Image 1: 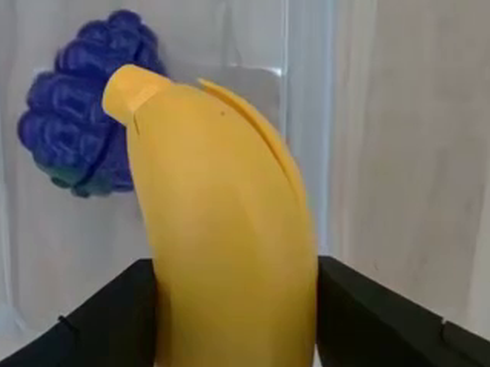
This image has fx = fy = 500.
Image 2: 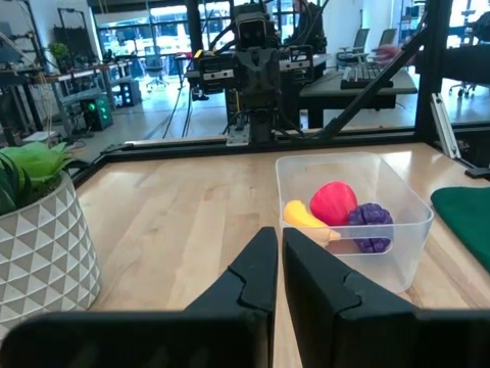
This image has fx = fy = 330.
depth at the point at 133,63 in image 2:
4579 mm
